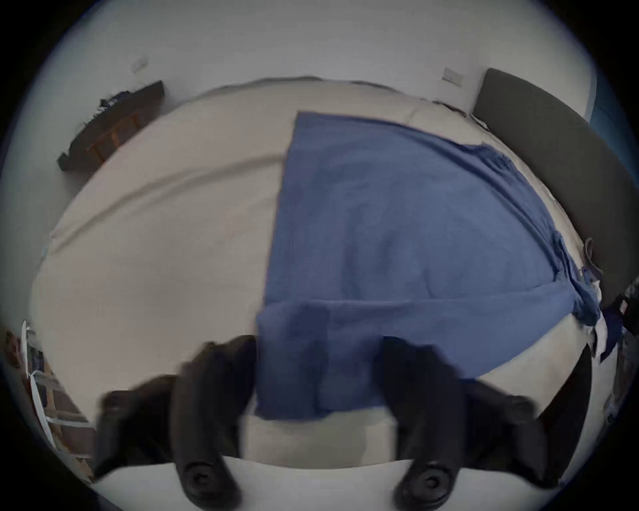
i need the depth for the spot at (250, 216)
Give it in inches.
6
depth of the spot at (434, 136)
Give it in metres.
0.35
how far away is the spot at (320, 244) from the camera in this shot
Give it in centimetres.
15
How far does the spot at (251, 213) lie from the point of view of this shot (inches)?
7
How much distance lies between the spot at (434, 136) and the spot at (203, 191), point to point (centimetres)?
50
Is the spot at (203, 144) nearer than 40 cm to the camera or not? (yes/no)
yes
